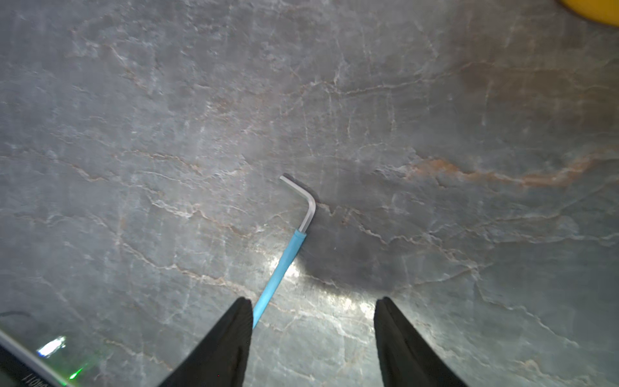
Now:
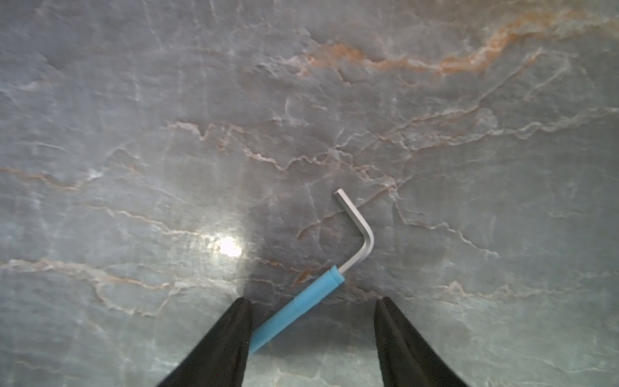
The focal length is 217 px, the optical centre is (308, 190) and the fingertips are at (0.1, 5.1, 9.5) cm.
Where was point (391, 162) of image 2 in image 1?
[475, 249]
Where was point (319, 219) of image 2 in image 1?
[411, 284]
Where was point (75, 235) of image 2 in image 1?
[241, 266]
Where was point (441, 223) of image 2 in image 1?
[519, 306]
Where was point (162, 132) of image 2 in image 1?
[305, 208]
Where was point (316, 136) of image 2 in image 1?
[414, 222]
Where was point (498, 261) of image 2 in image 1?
[577, 350]
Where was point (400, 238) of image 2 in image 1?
[479, 311]
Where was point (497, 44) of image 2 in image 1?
[579, 166]
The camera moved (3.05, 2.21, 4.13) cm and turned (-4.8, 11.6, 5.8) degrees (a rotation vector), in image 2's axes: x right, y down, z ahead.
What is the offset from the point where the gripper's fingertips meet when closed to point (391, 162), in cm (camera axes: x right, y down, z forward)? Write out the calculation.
Same point in image 1: (475, 249)
Lens distortion: small, but non-square pixels can throw off triangulation
Depth ≈ 9.1 cm
Right of the camera = (x - centre x) · depth / focal length = (391 - 308) · 9.1 / 217 = 3.5 cm
Down from the camera = (y - centre y) · depth / focal length = (162 - 190) · 9.1 / 217 = -1.2 cm
From the fingertips = (right, down, depth) - fingertips = (3.5, -1.2, 9.1) - (0.1, 5.1, 9.5) = (3.4, -6.3, -0.4) cm
Would the fingertips close on that exact spot? no
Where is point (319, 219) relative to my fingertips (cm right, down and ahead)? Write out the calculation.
Same point in image 1: (411, 284)
Lens distortion: small
With the camera's turn undone = (411, 284) rotated by (4.8, -11.6, -5.8) degrees = (366, 250)
Disparity in x = 366 - 319 = 47 px
Pixels from centre = 366 - 308 = 58 px
Depth = (focal length · move right - pixels from centre · move ahead) / disparity = (217 · 3.05 - 58 · 4.13) / 47 = (661.85 - 239.54) / 47 = 422.31 / 47 = 9.0 cm
Right of the camera = (x - centre x) · depth / focal length = (319 - 308) · 9.0 / 217 = 0.5 cm
Down from the camera = (y - centre y) · depth / focal length = (219 - 190) · 9.0 / 217 = 1.2 cm
From the fingertips = (right, down, depth) - fingertips = (0.5, 1.2, 9.0) - (0.1, 5.1, 9.5) = (0.4, -3.9, -0.5) cm
Would the fingertips close on that exact spot? no
